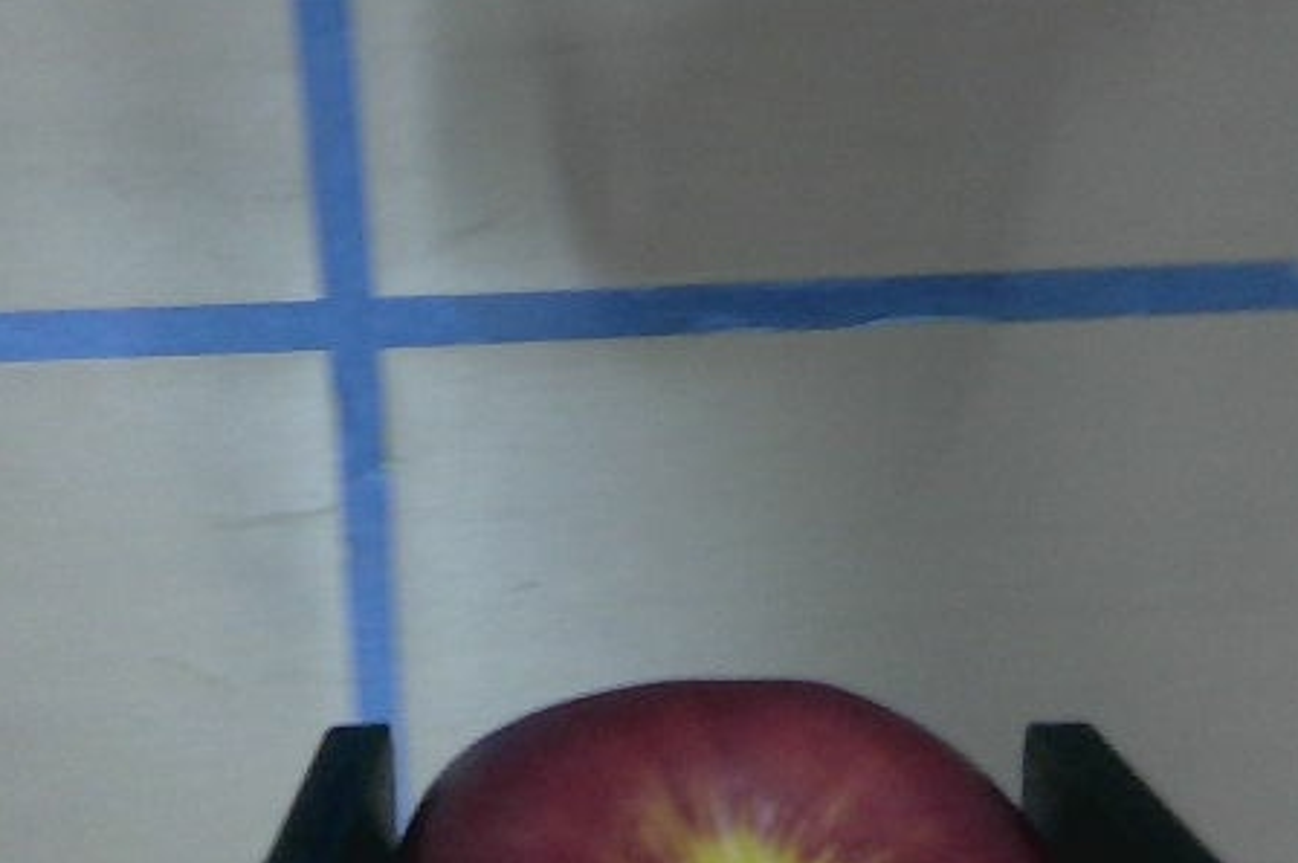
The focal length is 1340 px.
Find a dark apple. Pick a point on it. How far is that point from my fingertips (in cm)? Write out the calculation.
Where the fingertips would meet: pixel (706, 773), depth ≈ 16.0 cm
Dark apple: pixel (662, 829), depth ≈ 12.5 cm
Ahead = object depth − fingertip depth = 12.5 − 16.0 = -3.5 cm
Right of the fingertips ≈ -0.7 cm
Down from the fingertips ≈ -0.7 cm
Straight-line distance = √(ahead² + right² + down²) = √((-3.5)² + (-0.7)² + (-0.7)²) = 3.6 cm
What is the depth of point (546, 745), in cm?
13.4
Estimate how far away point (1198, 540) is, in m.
0.269
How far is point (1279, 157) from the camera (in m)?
0.240
